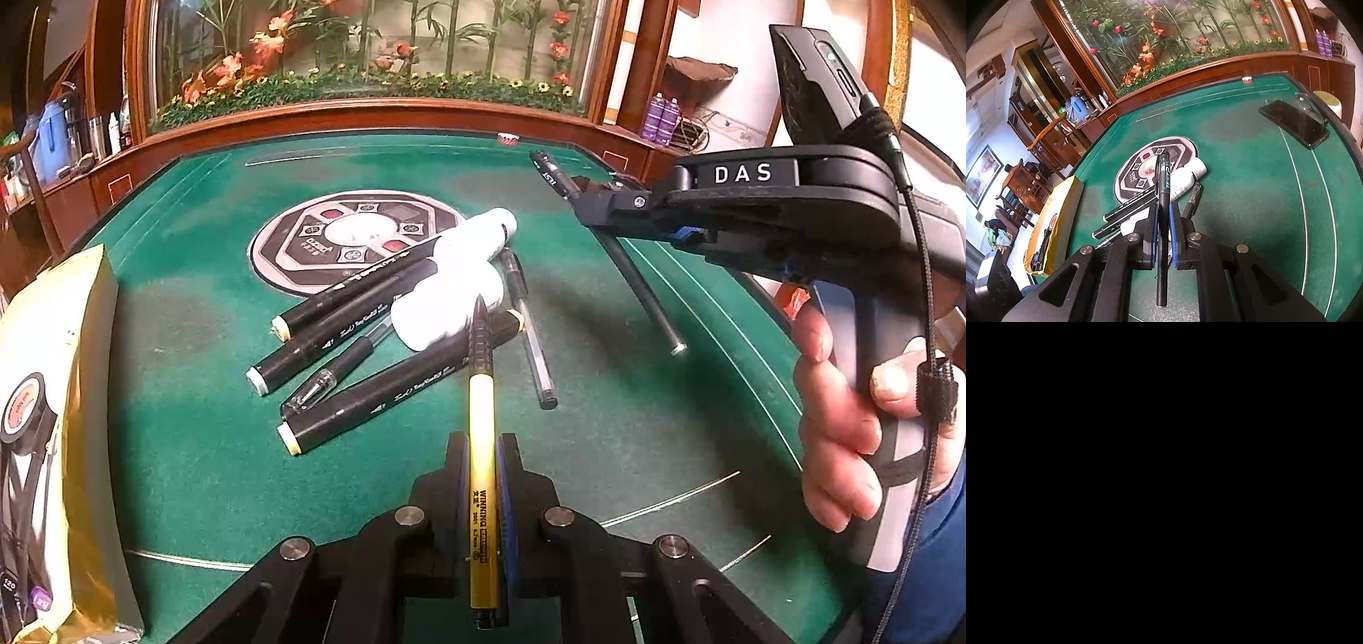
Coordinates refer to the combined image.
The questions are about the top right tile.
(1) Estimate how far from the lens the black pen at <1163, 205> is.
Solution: Approximately 120 mm
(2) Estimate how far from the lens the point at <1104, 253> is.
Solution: Approximately 68 mm
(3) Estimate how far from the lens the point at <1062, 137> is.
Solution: Approximately 1050 mm
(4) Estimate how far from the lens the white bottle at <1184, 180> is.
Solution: Approximately 214 mm
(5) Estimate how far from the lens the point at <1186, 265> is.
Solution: Approximately 64 mm
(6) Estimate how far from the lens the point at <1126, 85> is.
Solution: Approximately 1345 mm
